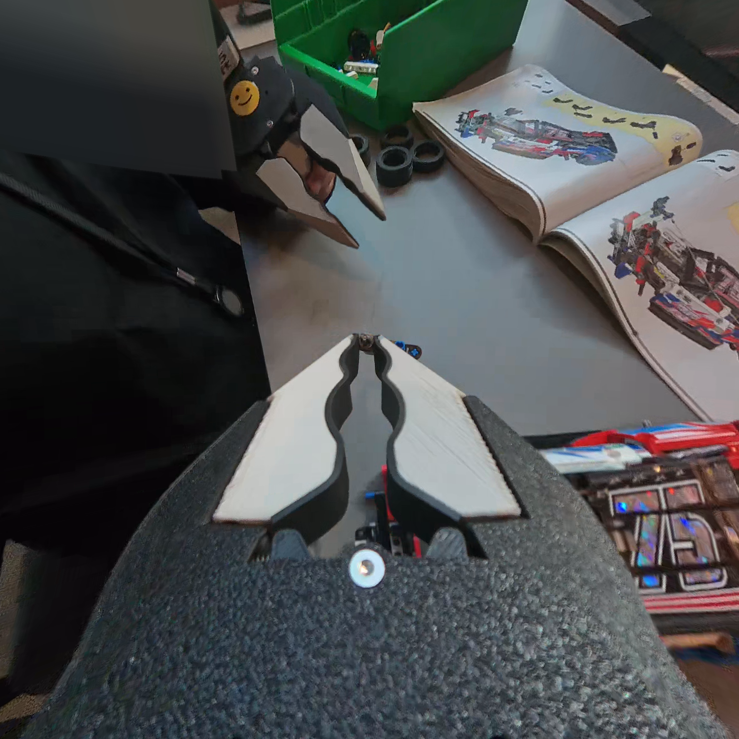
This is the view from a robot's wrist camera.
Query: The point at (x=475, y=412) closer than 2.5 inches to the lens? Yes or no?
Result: no
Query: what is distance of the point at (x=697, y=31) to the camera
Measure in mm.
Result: about 405 millimeters
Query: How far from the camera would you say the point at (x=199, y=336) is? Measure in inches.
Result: about 10.4 inches
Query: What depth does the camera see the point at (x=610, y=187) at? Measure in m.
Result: about 0.302 meters
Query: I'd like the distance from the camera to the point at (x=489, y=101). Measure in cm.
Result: about 39.4 centimeters
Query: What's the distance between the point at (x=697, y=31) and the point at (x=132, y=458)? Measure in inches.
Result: about 31.6 inches
